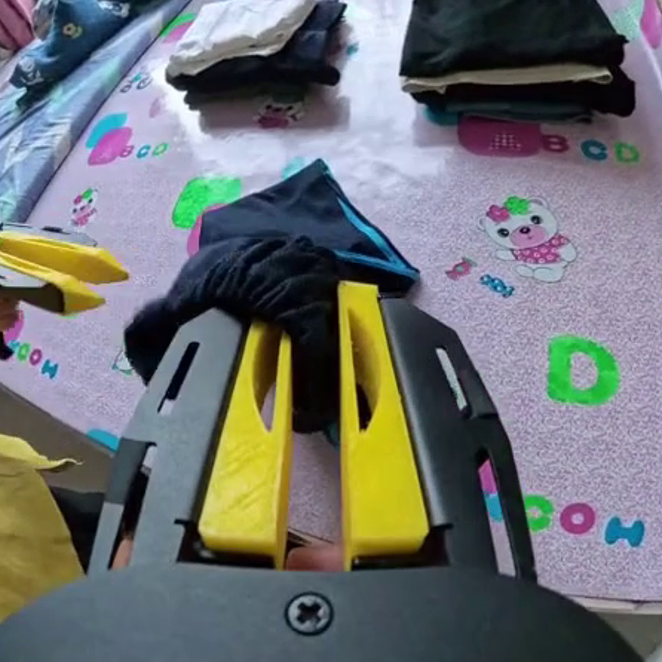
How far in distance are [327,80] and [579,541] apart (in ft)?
2.63

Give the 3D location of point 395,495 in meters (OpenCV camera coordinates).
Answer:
(0.011, 0.028, 0.070)

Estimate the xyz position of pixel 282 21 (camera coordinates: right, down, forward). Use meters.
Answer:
(-0.087, -0.592, 0.660)

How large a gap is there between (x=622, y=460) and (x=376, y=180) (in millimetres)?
518

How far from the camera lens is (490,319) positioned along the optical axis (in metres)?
0.50

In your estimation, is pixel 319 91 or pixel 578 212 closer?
pixel 578 212

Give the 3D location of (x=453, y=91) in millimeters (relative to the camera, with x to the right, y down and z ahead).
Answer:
(206, -383, 593)

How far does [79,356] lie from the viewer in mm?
653

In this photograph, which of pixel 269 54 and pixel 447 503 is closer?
pixel 447 503

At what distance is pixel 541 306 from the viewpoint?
490 mm

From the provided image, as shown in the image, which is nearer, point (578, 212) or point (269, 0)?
point (578, 212)

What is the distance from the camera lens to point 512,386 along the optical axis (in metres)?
0.47

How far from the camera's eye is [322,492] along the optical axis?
0.48 metres

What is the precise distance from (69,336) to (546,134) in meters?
0.90

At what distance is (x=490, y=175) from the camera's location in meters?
0.57

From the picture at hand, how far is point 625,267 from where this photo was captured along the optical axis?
1.553ft

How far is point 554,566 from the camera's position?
38.5 cm

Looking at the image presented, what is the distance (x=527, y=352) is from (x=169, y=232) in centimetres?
61.4

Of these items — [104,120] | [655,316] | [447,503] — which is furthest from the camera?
[104,120]

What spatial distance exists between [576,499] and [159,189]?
858 millimetres

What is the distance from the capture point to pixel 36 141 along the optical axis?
3.151ft

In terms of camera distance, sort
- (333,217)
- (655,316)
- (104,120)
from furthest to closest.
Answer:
(104,120) > (333,217) > (655,316)

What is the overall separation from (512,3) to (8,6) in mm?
2755
